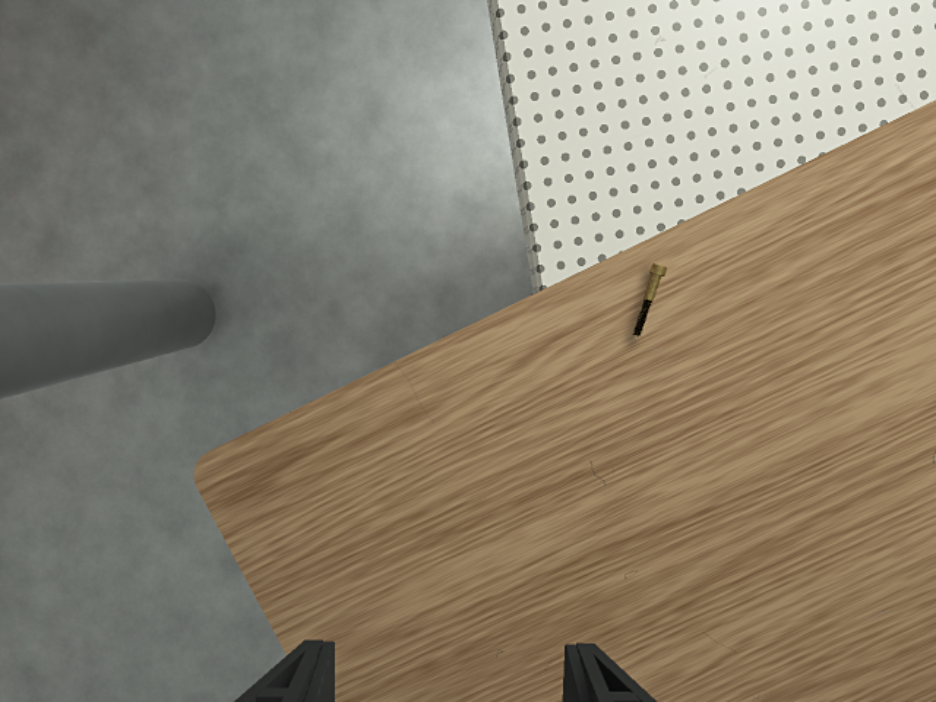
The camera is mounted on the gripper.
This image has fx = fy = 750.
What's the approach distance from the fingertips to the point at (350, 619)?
Around 179mm
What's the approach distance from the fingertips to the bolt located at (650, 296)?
Around 177mm
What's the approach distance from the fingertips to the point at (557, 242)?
Around 184mm
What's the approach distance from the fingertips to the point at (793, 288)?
Around 181mm
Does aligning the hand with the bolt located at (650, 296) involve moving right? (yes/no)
Yes
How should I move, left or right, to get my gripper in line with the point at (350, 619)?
Left
